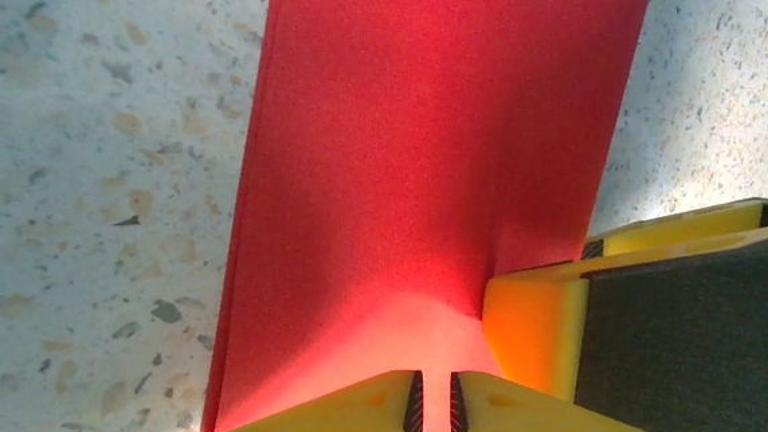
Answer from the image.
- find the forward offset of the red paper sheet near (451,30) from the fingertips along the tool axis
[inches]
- 1.5 inches in the pointing direction.
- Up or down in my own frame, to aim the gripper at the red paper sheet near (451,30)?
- It's up in the gripper's frame.
